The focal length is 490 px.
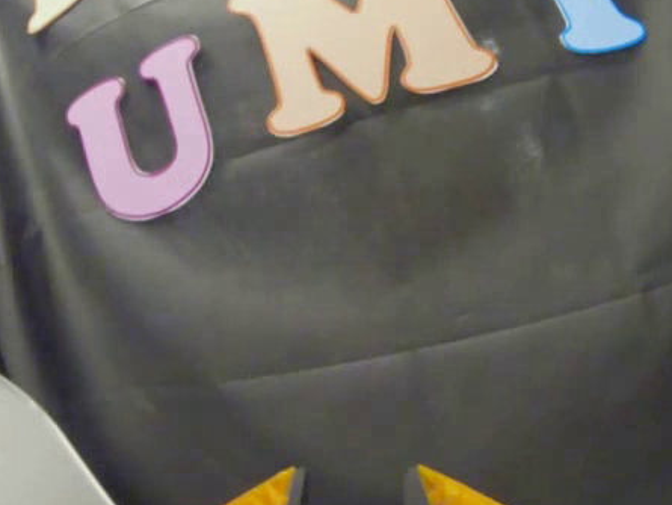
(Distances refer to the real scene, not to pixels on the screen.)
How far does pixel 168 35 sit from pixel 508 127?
60.5 cm

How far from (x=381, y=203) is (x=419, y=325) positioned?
0.199m

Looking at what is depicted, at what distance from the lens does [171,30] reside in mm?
749

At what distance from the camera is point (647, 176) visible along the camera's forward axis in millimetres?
597

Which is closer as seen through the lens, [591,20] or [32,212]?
[591,20]

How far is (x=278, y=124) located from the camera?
2.298 ft

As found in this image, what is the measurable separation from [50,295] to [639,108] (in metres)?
1.041

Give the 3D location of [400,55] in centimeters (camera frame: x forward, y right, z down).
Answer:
(67.5, 9.5, -34.2)

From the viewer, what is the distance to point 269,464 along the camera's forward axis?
673 mm

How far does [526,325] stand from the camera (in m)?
0.620

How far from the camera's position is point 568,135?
24.61 inches

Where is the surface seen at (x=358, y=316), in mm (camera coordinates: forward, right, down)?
(662, 31, 101)

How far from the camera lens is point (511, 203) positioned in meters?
0.635

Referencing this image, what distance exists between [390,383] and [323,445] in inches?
5.86

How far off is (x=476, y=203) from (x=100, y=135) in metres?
0.646

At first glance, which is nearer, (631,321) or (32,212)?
(631,321)

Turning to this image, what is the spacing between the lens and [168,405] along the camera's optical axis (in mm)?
708

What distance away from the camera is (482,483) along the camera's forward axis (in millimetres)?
616

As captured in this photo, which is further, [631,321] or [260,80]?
[260,80]

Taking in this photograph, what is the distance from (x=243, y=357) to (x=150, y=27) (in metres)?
0.684

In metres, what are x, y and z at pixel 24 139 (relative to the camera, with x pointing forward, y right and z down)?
(0.801, -0.624, -0.256)
